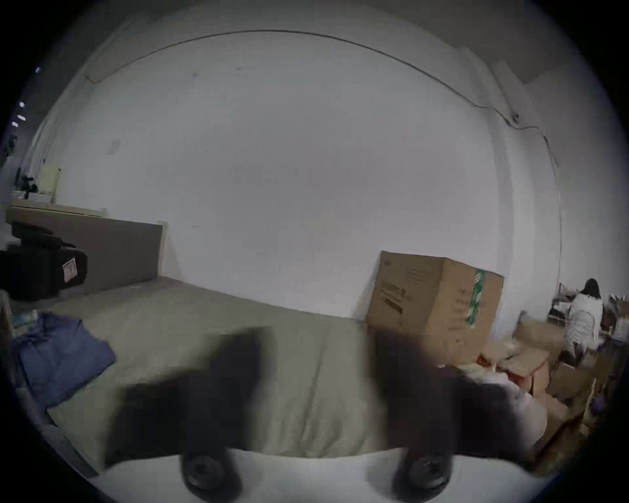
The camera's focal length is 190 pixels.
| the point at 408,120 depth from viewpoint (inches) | 44 |
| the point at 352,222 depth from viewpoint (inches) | 46 |
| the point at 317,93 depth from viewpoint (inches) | 42 |
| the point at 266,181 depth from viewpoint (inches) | 43 |
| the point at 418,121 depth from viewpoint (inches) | 44 |
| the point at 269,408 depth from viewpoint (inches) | 13 |
